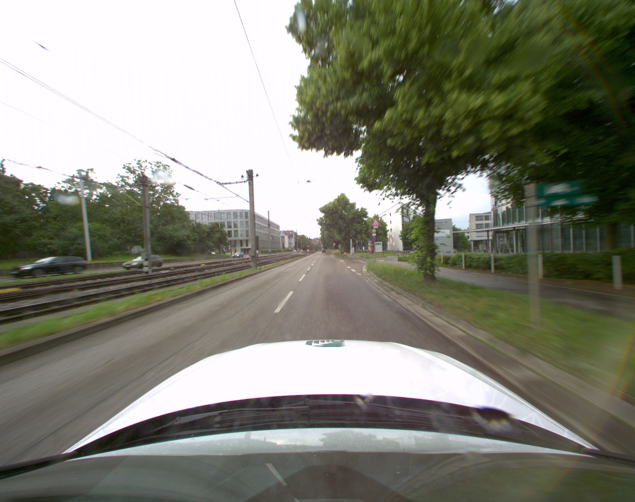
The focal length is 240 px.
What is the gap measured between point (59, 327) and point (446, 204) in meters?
9.66

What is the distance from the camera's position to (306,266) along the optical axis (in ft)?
71.6

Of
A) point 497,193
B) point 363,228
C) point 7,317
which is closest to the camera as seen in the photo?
point 7,317

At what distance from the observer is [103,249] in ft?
104

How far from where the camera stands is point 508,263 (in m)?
11.3

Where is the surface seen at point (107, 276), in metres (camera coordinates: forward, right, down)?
(18.70, -16.86, 2.08)

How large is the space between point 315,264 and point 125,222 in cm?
3235

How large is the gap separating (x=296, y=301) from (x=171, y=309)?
3.40 metres

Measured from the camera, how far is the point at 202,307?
261 inches

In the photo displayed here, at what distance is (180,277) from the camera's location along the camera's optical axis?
1647 cm

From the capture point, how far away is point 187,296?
7862 mm

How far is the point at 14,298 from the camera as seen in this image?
878 centimetres

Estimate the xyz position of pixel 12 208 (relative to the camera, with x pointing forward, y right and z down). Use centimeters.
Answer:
(2689, -3508, -453)

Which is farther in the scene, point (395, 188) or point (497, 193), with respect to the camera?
point (497, 193)

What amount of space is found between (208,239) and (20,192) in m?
27.9

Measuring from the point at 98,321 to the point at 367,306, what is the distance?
6217 mm

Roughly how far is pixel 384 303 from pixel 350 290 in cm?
236

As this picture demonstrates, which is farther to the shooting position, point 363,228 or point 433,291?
point 363,228

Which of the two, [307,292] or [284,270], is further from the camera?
[284,270]

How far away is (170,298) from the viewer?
23.9ft

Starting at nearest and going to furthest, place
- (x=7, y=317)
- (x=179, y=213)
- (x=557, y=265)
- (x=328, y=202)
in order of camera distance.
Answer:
(x=7, y=317)
(x=557, y=265)
(x=328, y=202)
(x=179, y=213)

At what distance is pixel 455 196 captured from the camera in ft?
25.3

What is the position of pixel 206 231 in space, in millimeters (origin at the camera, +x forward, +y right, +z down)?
(54754, -26635, -4052)
